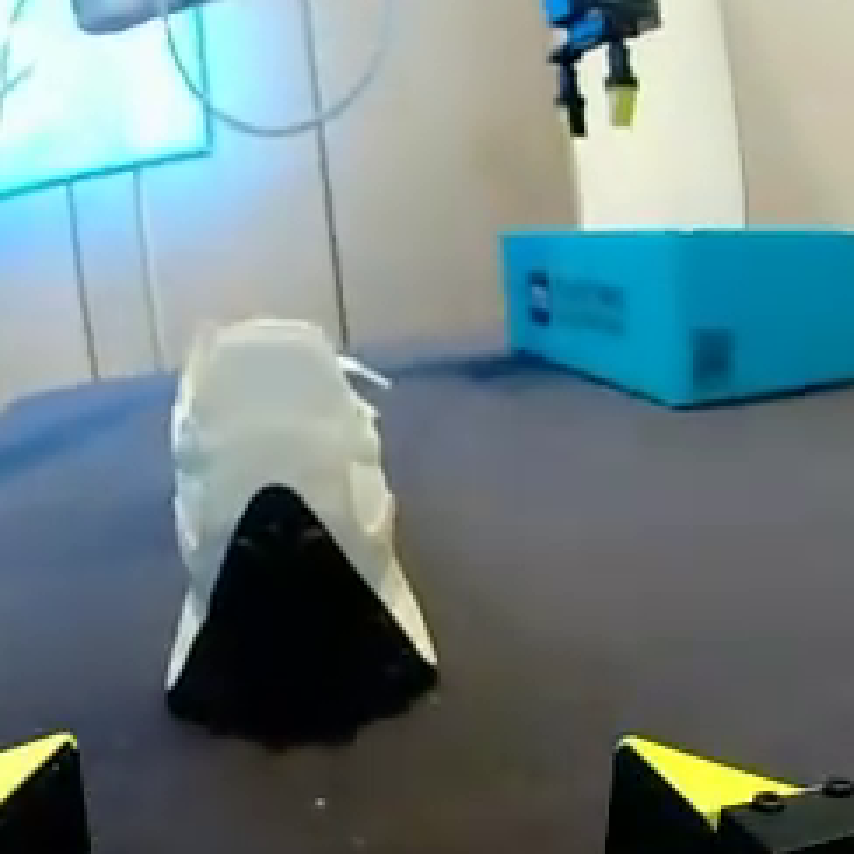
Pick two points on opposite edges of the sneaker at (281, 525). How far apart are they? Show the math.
Actual span ≈ 6.7 cm
Edges: (176, 525), (393, 525)
Apparent span = 393 - 176 = 217 px
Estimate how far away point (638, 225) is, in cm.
181.2
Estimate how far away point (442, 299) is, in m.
1.988
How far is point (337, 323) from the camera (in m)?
2.108
